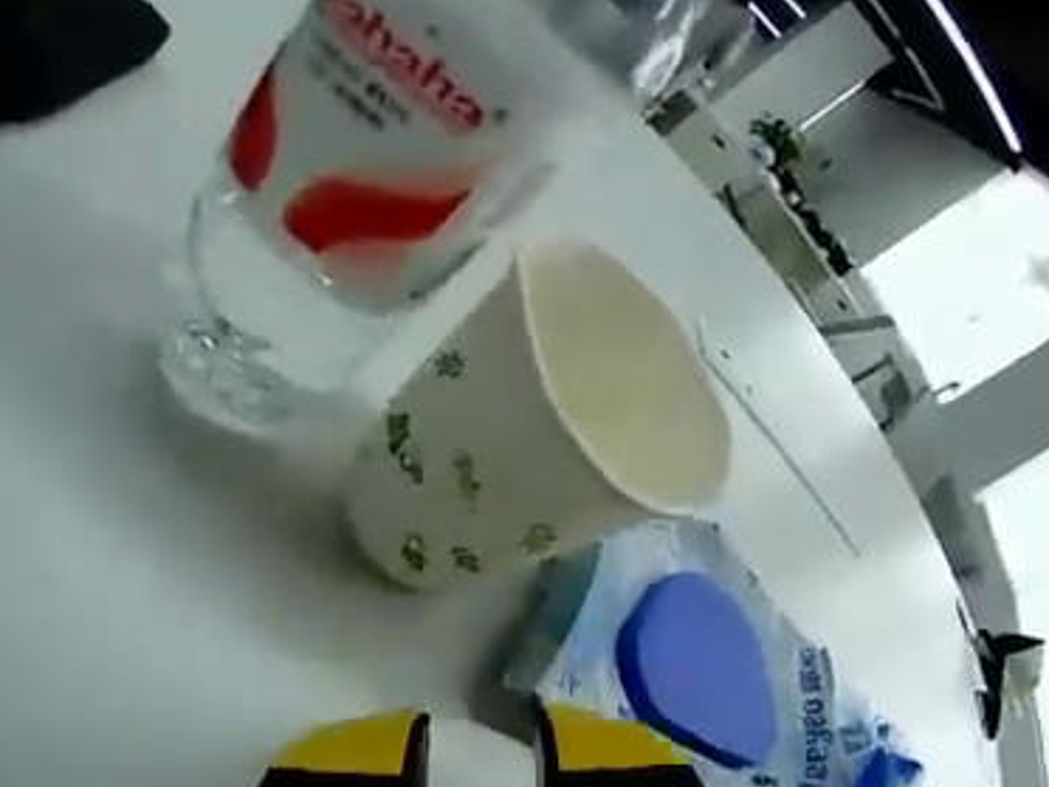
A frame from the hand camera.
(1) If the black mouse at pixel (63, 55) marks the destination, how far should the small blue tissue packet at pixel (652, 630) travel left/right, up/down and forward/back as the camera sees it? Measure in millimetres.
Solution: 200 mm to the left; 196 mm up; 69 mm back
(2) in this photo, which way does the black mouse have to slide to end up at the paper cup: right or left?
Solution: right
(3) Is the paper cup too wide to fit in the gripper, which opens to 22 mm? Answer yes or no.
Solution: yes
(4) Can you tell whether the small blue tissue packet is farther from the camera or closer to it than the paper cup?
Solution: farther
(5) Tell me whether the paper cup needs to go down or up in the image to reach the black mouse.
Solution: up
